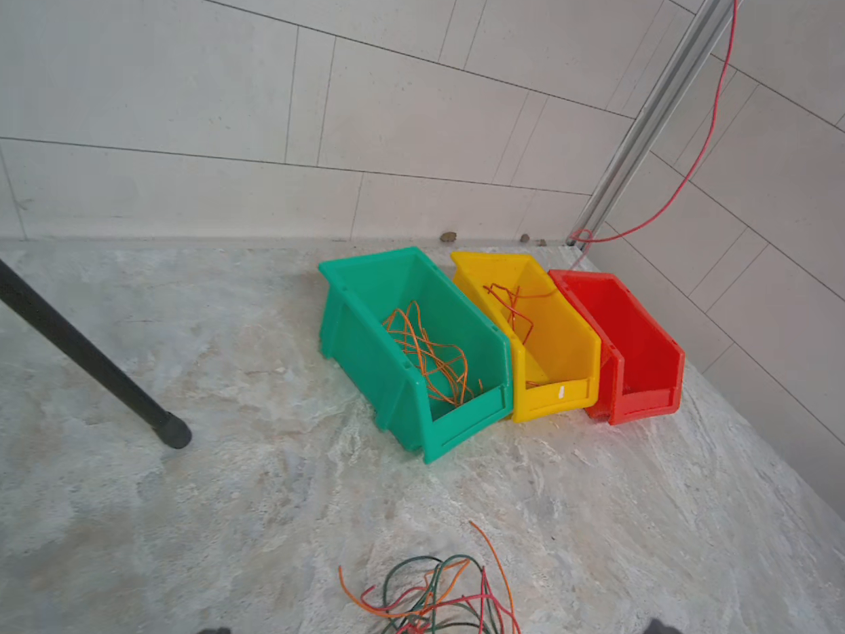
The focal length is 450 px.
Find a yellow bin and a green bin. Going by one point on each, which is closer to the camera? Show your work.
Yellow bin: pixel (551, 323), depth ≈ 51.3 cm
Green bin: pixel (374, 284), depth ≈ 44.3 cm
Compare the depths: 44.3 < 51.3
Closer to the camera: green bin
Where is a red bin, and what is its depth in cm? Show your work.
Location: (642, 357)
Edges: (605, 273), (645, 417)
Size in pixels = √((645 - 605)² + (417 - 273)²) = 149 px
Actual size ≈ 18.6 cm
Distance from the camera = focal length · actual size / size in pixels = 450 · 18.6 / 149 = 56.2 cm
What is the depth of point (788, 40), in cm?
57.4
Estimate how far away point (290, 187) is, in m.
0.515
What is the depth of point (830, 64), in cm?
54.7
